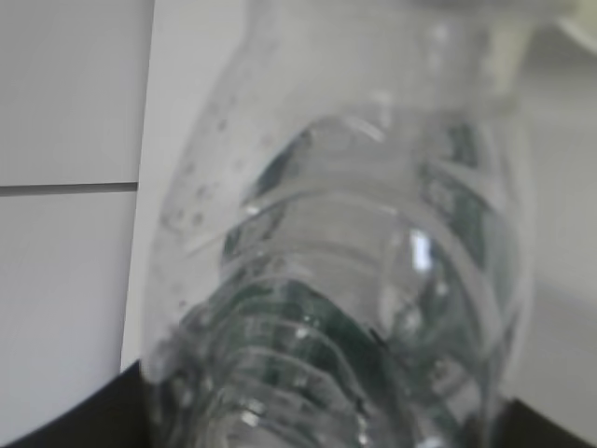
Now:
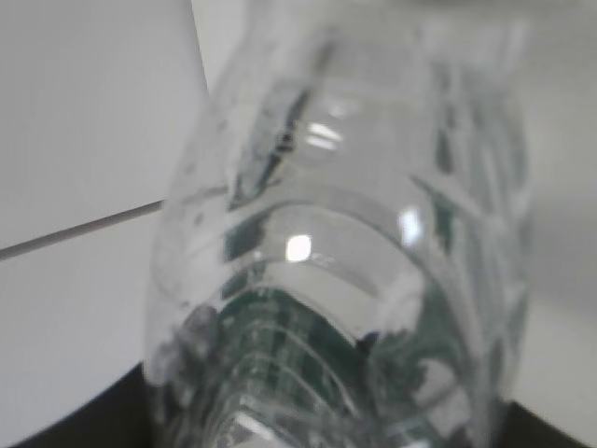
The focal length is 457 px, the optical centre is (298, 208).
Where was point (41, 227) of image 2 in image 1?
out of view
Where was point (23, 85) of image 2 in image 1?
out of view
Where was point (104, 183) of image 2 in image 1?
[4, 148]
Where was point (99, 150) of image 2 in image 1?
[9, 111]
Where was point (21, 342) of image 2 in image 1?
out of view
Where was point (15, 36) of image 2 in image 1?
out of view
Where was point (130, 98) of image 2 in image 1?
[61, 68]
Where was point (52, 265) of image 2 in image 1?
out of view
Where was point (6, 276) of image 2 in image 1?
out of view
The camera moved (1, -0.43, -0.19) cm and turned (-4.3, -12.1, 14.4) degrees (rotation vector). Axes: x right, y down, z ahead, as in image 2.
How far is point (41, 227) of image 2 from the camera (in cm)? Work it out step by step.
Match in image 1: out of view, so can't triangulate
Depth by eye ≈ 34.4 cm
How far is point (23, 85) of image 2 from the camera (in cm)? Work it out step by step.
Match in image 1: out of view, so can't triangulate
Depth by eye ≈ 32.5 cm
